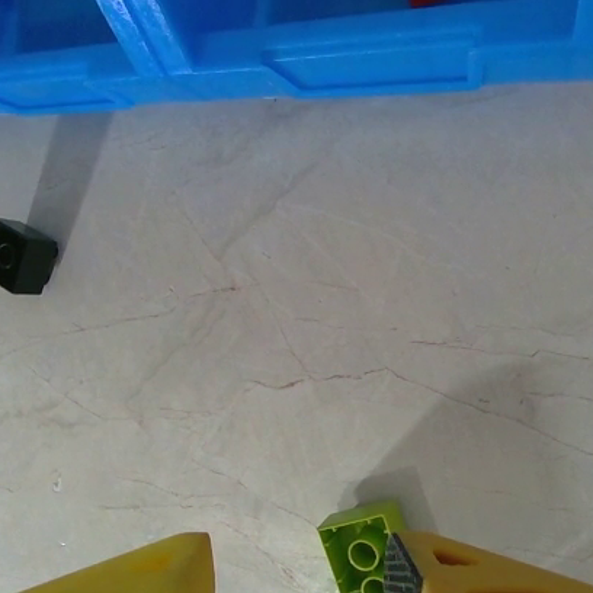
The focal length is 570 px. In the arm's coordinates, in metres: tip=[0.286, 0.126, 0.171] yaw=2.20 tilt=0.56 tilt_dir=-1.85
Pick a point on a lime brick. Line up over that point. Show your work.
Lime brick: at (361, 587)
Spot straight below the gripper: (434, 418)
Offset right in the picture ≈ -0.029 m
Offset up in the picture ≈ -0.070 m
Picture right, in the arm's axes = (cos(yaw), sin(yaw)) = (cos(2.20), sin(2.20)) = (-0.589, 0.808)
Picture up, in the arm's axes = (-sin(yaw), cos(yaw)) = (-0.808, -0.589)
Move = offset right × picture right + offset up × picture up = -0.029 × (-0.589, 0.808) + (-0.070) × (-0.808, -0.589) = (0.074, 0.018) m
Goal = tip + move = (0.286, 0.126) + (0.074, 0.018) = (0.360, 0.144) m
Length of the move = √(0.074² + 0.018²) = 0.076 m
Lined up already (within 0.02 m)? 0.076 ≥ 0.02, so no
